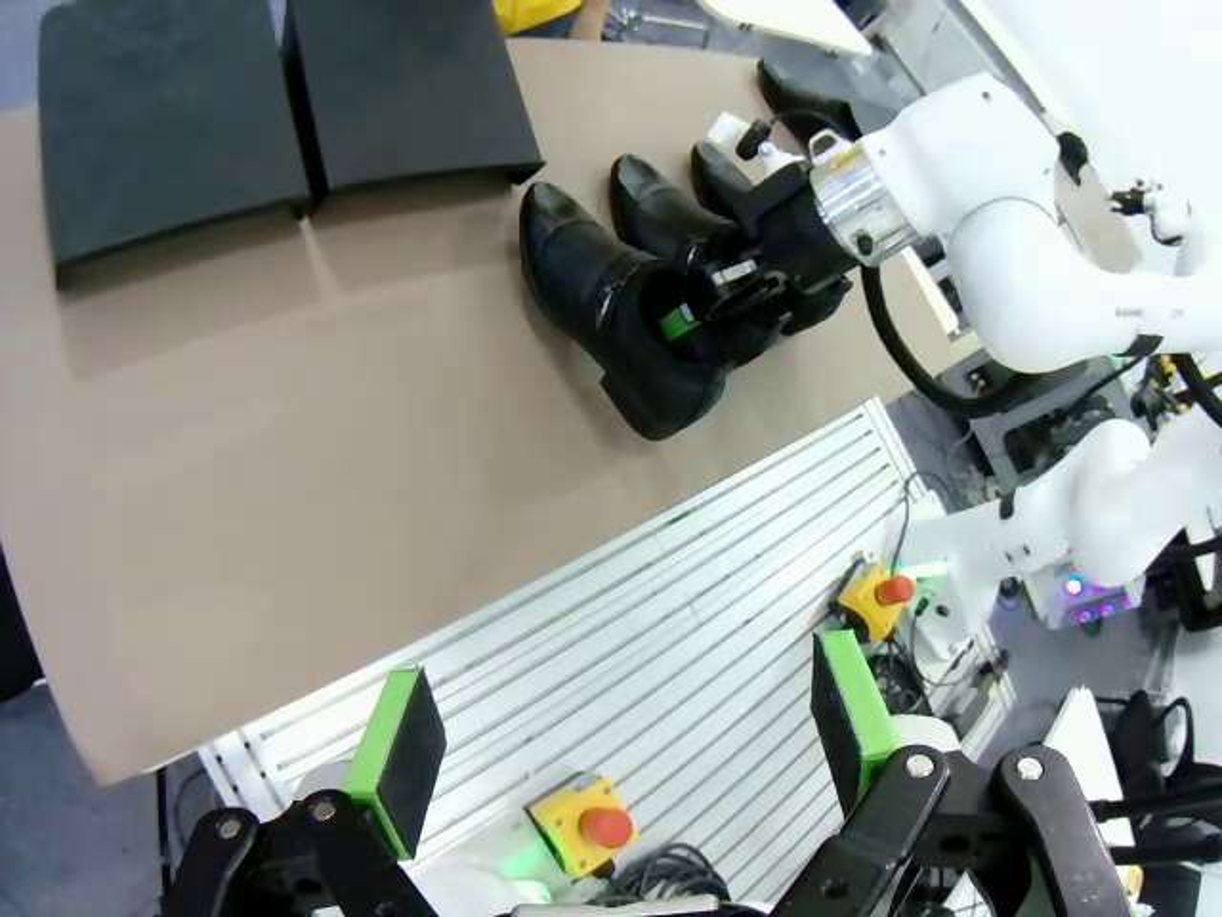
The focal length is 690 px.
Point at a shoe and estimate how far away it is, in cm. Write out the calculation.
Location: (608, 295)
Edges: (569, 337), (666, 263)
Size in the image = sqrt((666 - 569)^2 + (337 - 263)^2) = 122 px
Actual size ≈ 10.4 cm
Distance = focal length * actual size / size in the image = 690 * 10.4 / 122 = 58.8 cm
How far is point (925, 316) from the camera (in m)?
1.00
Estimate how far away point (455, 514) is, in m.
0.53
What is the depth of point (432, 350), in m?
0.56
